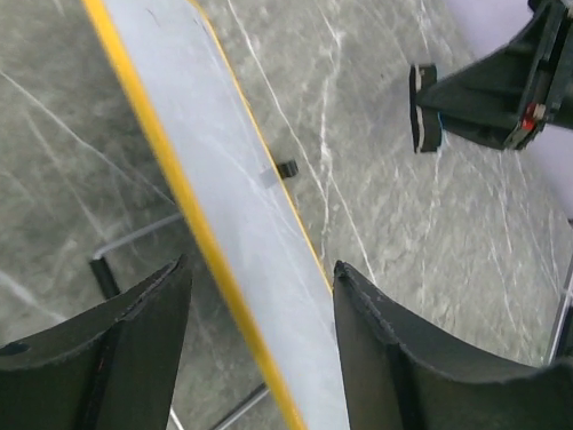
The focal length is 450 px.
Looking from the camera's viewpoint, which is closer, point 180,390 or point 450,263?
point 180,390

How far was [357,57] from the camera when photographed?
493 millimetres

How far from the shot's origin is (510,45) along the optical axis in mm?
346

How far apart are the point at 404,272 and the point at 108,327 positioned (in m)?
0.415

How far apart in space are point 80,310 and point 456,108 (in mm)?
310

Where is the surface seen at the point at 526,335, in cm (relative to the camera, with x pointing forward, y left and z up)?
(59.7, -32.0, -16.1)

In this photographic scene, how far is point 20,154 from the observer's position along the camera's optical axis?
10.74 inches

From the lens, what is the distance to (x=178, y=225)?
1.077 ft

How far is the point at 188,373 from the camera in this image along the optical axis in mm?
311

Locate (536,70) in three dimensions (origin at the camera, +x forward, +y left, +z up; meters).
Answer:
(0.337, -0.188, 0.109)

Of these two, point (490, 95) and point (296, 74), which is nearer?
point (490, 95)

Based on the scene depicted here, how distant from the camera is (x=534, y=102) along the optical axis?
337mm

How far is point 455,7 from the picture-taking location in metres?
0.660

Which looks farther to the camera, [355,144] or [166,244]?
[355,144]

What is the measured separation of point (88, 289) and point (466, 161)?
0.487 metres

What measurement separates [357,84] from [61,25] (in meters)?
0.294

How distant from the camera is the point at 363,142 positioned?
470mm
